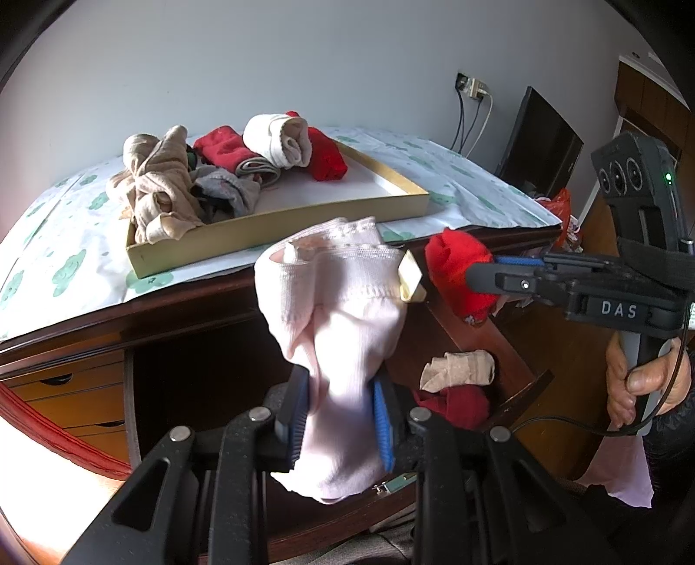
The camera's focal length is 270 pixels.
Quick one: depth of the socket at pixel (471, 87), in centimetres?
Around 66.2cm
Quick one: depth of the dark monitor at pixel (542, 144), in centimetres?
Around 78.0cm
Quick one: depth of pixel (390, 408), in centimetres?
Around 8.5cm
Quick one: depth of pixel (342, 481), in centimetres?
Around 10.2cm
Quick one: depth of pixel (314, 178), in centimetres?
Around 33.0cm
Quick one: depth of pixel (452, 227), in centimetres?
Around 27.5cm
